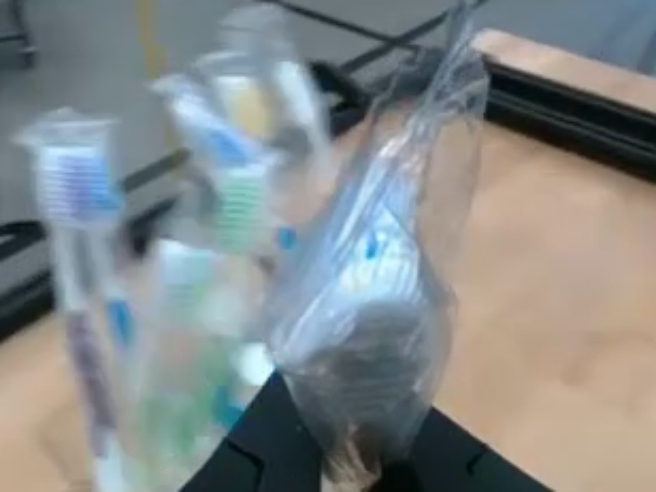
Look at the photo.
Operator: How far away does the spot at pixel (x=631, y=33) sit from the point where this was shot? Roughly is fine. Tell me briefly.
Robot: That's 114 inches.
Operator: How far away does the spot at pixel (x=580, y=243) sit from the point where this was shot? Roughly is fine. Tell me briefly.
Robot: That's 19 inches.
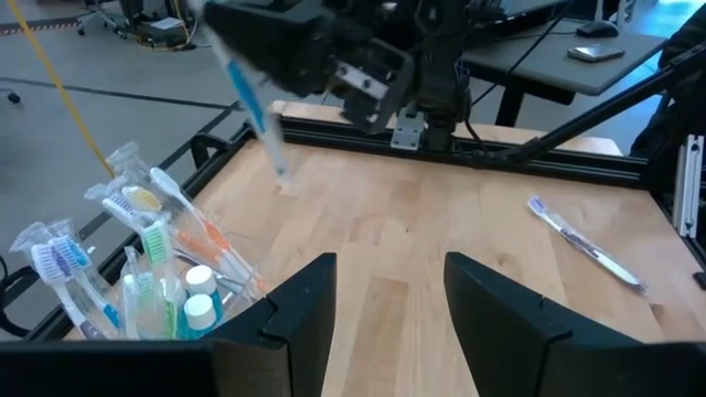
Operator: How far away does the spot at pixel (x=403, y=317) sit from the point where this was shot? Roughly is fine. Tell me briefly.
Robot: That's 16 inches.
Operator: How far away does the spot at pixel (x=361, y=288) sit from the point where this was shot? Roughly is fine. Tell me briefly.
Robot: That's 17 inches.
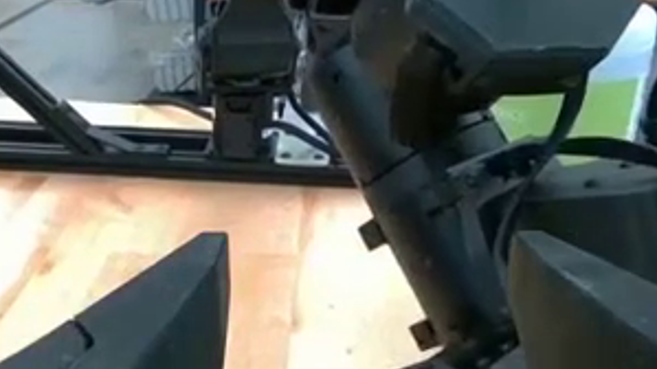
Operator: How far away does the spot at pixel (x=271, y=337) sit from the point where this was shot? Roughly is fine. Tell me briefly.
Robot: That's 18 inches.
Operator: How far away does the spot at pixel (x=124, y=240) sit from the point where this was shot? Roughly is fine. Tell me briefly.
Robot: That's 22 inches.
